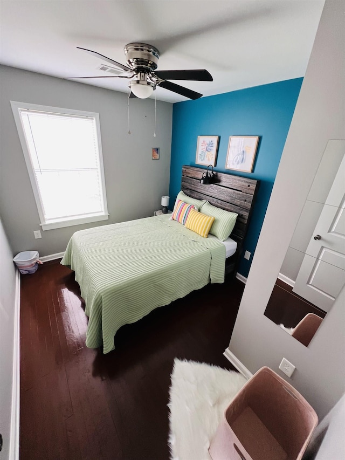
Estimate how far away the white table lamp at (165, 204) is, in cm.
377.5
